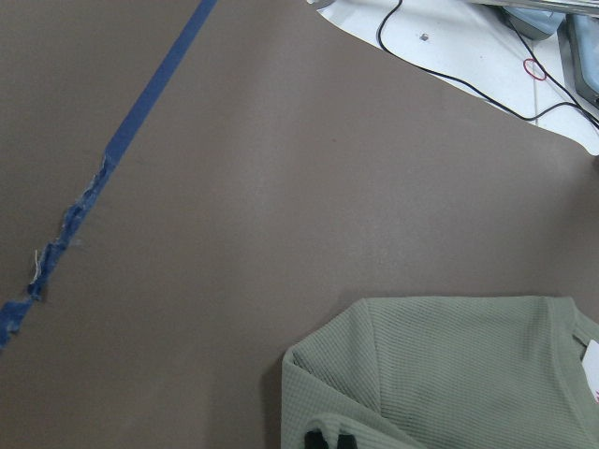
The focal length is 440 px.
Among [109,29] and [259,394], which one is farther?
[109,29]

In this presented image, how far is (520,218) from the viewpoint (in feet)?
1.102

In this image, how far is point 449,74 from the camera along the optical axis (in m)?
0.571

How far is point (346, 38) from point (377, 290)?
0.215 metres

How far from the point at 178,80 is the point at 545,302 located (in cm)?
29.1

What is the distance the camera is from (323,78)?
328 millimetres

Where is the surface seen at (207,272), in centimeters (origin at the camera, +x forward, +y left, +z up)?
(23.3, 5.0, -2.4)

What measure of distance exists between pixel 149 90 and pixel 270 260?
0.431ft

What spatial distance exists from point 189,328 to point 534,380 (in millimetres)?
216

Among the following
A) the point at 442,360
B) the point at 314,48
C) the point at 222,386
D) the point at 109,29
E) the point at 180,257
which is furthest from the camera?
the point at 314,48

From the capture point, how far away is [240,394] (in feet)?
0.696

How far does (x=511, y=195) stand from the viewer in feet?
1.126

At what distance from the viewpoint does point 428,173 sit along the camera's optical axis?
0.322m

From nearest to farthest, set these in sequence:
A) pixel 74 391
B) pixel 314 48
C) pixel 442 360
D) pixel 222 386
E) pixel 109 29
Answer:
pixel 74 391 → pixel 222 386 → pixel 442 360 → pixel 109 29 → pixel 314 48

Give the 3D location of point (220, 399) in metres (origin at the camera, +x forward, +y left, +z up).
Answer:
(0.208, 0.038, -0.083)

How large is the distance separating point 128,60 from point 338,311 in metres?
0.203

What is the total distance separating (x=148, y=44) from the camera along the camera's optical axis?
0.286 metres

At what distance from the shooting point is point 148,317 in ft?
0.699

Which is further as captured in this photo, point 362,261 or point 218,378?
point 362,261

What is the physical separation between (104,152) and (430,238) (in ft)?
0.692

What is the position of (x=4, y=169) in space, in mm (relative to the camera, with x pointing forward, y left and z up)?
(220, 150, 29)

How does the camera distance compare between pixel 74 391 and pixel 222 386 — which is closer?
pixel 74 391

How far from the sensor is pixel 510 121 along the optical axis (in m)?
0.386
